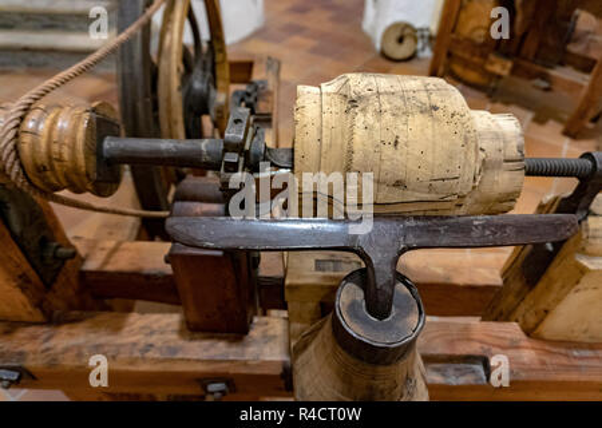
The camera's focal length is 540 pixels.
Q1. The turned wooden cylinder located at (410,143) less wide than 60 millimeters?
A: Yes
B: No
A1. B

Q2. Edge to edge, how wide is the wooden support leg located at (214,289)?
A: 229 millimeters
B: 108 millimeters
C: 157 millimeters
D: 74 millimeters
A2. B

Q3. Give an estimate of the overall length of the turned wooden cylinder located at (410,143).
A: 992 millimeters
B: 240 millimeters
C: 488 millimeters
A3. B

Q4. Determine whether the metal shaft located at (165,151) is narrower than 40 millimeters.
A: No
B: Yes
A4. B

Q5. I'd like to know which is nearer the camera: the turned wooden cylinder located at (410,143) or the wooden support leg located at (214,289).
A: the wooden support leg
B: the turned wooden cylinder
A5. B

Q6. The metal shaft located at (165,151) — depth?
A: 1818 millimeters
B: 622 millimeters
C: 364 millimeters
D: 1063 millimeters
A6. B

